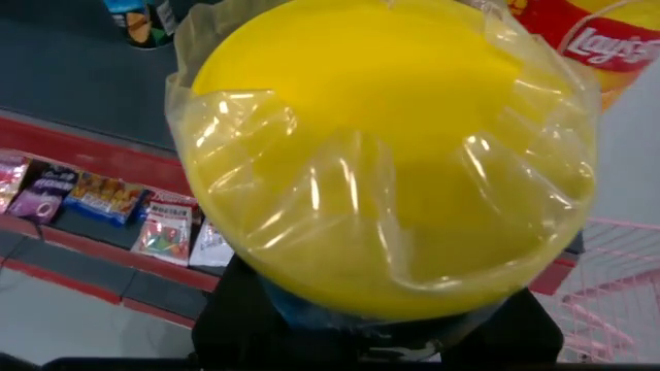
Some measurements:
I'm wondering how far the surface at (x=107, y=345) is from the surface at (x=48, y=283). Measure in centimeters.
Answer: approximately 31.7 centimeters
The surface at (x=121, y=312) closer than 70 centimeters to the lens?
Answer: no
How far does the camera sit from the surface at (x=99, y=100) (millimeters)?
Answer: approximately 363 millimeters
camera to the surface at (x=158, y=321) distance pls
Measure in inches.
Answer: approximately 41.7 inches
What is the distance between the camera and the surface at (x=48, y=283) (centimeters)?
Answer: approximately 112.6 centimeters
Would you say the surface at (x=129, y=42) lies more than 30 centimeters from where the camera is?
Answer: yes
